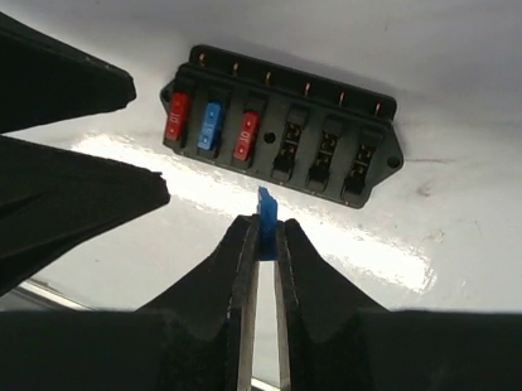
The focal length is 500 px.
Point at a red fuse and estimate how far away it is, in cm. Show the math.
Pixel: (242, 151)
Endpoints: (241, 160), (253, 111)
Size in pixels = √((253 − 241)² + (160 − 111)²) = 50 px
Physical size ≈ 2.0 cm
Distance from the camera = focal length × physical size / size in pixels = 500 × 2.0 / 50 = 20.0 cm
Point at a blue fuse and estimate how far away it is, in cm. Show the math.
Pixel: (212, 124)
Endpoints: (205, 149), (217, 102)
Size in pixels = √((217 − 205)² + (149 − 102)²) = 49 px
Physical size ≈ 1.9 cm
Distance from the camera = focal length × physical size / size in pixels = 500 × 1.9 / 49 = 19.4 cm
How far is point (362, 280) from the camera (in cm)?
24.6
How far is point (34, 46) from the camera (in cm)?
16.1
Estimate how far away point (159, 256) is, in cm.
26.5
